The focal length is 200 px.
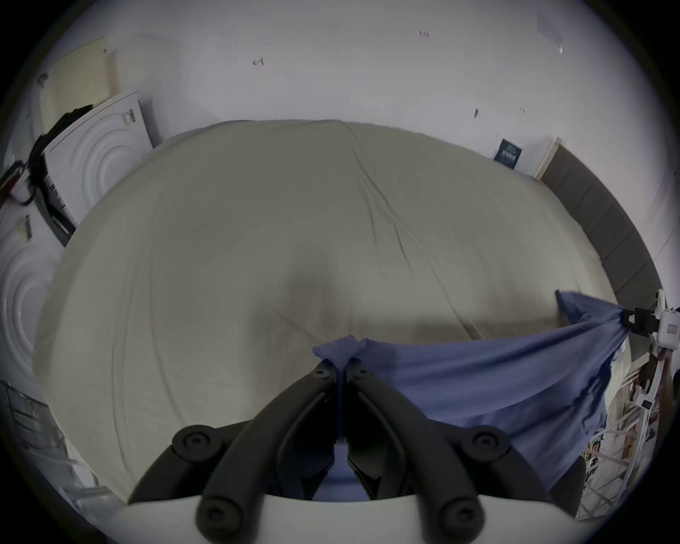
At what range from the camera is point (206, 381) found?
0.153m

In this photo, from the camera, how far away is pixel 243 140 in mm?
461

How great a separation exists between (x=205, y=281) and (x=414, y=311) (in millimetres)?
251

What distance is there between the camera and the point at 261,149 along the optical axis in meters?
0.415

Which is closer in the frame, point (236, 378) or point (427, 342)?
point (236, 378)

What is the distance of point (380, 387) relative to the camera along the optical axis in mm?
76

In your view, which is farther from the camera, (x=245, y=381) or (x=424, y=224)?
(x=424, y=224)

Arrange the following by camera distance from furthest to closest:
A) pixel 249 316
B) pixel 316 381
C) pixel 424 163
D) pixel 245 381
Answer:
pixel 424 163, pixel 249 316, pixel 245 381, pixel 316 381

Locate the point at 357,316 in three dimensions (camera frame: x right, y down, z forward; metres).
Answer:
(0.018, 0.046, 0.209)

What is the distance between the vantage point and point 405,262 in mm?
254

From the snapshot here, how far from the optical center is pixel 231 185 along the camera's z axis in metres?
0.320

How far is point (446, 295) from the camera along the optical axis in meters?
0.233

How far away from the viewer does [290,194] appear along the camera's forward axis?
0.310 metres

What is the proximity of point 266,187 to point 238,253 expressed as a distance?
0.149 meters

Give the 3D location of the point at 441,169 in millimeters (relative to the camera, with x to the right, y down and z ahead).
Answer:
(270, -274, 448)

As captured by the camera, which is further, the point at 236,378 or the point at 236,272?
the point at 236,272

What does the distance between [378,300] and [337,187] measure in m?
0.216

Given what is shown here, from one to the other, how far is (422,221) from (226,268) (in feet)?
0.978

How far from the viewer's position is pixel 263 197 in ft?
0.992

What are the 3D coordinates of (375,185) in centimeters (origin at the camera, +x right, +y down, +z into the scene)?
(6.6, -16.4, 35.0)

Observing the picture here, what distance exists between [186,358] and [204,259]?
0.423ft

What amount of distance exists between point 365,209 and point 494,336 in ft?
0.865

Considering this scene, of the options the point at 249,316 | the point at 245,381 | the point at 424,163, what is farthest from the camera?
the point at 424,163
